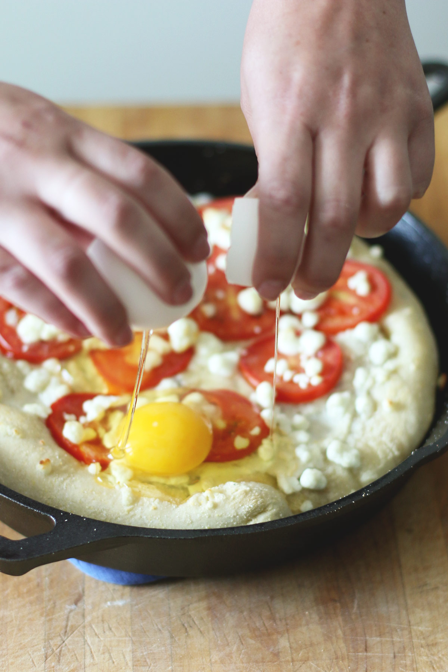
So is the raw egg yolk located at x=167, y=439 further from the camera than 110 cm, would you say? no
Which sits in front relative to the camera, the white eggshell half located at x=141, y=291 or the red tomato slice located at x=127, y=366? the white eggshell half
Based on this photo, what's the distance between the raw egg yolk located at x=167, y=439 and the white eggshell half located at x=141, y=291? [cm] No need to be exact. 13 cm
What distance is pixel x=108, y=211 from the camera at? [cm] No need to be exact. 35 cm
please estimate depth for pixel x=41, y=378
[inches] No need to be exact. 21 in
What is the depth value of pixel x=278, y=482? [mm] 495 mm
